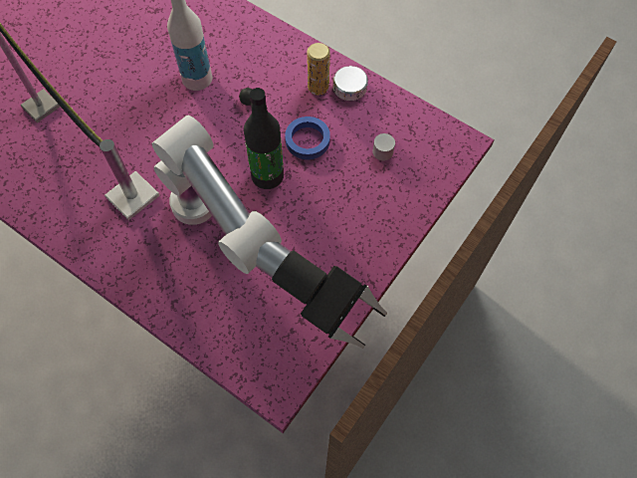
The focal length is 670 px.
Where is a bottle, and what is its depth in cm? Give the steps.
Position in the image: (263, 143)
Edges: (245, 139), (280, 136)
Span in the image = sqrt((280 - 245)^2 + (139 - 136)^2) = 35 px
Real span ≈ 7.2 cm
Depth = focal length * real span / span in the image = 670 * 7.2 / 35 = 137.8 cm
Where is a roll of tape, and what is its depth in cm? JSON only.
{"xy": [308, 151], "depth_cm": 156.0}
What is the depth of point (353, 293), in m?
1.18
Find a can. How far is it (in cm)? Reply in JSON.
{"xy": [318, 69], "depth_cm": 156.7}
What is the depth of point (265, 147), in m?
1.39
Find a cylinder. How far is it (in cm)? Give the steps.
Position in the image: (383, 146)
Edges: (384, 133), (384, 159)
Span in the image = 159 - 133 = 26 px
Real span ≈ 6.0 cm
Depth = focal length * real span / span in the image = 670 * 6.0 / 26 = 154.6 cm
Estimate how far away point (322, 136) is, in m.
1.61
